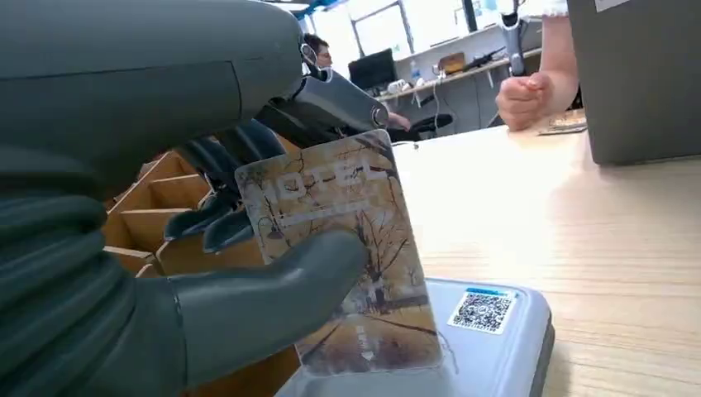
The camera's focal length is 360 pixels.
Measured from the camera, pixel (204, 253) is 14.4 centimetres away.
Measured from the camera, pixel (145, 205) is 21.9 centimetres away.
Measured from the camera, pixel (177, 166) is 23.6 centimetres away.
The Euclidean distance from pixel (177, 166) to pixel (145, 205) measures 3.3 centimetres.
